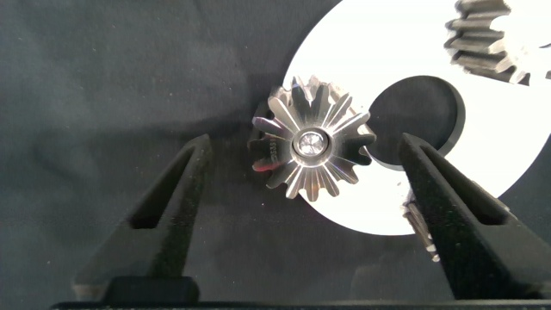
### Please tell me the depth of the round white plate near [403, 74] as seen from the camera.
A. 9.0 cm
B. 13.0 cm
B

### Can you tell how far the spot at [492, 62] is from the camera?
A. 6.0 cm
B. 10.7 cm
B

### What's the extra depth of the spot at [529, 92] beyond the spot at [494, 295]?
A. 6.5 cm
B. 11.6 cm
A

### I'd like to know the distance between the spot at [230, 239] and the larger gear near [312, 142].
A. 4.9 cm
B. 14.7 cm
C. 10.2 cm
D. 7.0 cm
C

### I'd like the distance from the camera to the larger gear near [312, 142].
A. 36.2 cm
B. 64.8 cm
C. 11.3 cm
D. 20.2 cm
C

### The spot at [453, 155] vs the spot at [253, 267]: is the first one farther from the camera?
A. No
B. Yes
A

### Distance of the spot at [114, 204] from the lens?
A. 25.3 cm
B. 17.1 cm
B

